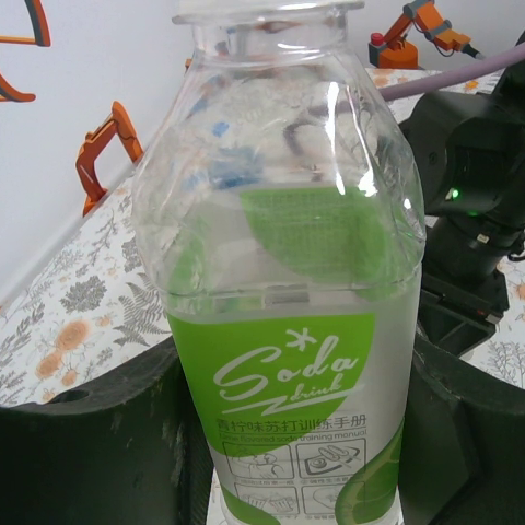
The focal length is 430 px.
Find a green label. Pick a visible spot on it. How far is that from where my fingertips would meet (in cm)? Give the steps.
Where the fingertips would meet: at (302, 317), depth ~ 14.9 cm
Green label: at (282, 372), depth ~ 8.1 cm
Ahead = object depth - fingertip depth = 8.1 - 14.9 = -6.8 cm
Right of the fingertips ~ -0.4 cm
Down from the fingertips ~ 0.2 cm
Distance = sqrt(ahead**2 + right**2 + down**2) = sqrt((-6.8)**2 + (-0.4)**2 + 0.2**2) = 6.8 cm
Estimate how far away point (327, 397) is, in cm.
8.5
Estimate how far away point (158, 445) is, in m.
0.083
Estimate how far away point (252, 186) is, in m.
0.073
